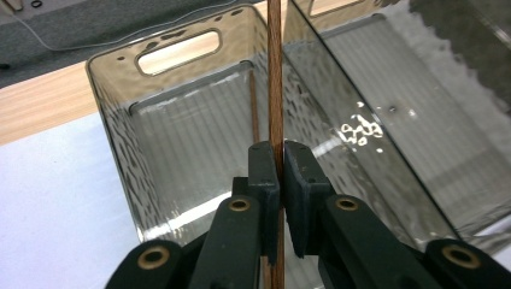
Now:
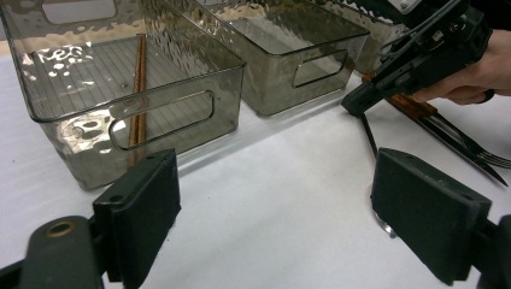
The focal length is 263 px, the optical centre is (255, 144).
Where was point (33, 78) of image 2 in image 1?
[140, 161]
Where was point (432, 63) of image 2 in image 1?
out of view
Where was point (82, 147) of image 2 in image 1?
out of view
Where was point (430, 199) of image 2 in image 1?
on the gripper
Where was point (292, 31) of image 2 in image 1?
[463, 71]
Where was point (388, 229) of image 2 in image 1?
out of view
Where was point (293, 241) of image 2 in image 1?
out of view
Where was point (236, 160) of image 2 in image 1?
out of view
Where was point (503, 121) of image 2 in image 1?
out of view
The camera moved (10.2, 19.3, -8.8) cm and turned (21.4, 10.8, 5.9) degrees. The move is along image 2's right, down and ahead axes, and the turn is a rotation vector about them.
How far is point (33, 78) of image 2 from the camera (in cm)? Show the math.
Match in image 1: (140, 161)
Lens distortion: small
Without the rotation = (140, 161) rotated by (-21.4, -10.8, -5.9) degrees = (64, 295)
Disparity in y = 295 - 78 = 217 px
Pixels from centre = 295 - 144 = 151 px
Depth = (focal length * move down - pixels from centre * move ahead) / disparity = (263 * 19.3 - 151 * (-8.8)) / 217 = (5075.9 - (-1328.8)) / 217 = 6404.7 / 217 = 29.5 cm
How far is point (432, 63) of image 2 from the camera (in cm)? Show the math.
Match in image 1: out of view, so can't triangulate
Depth by eye ≈ 23.6 cm
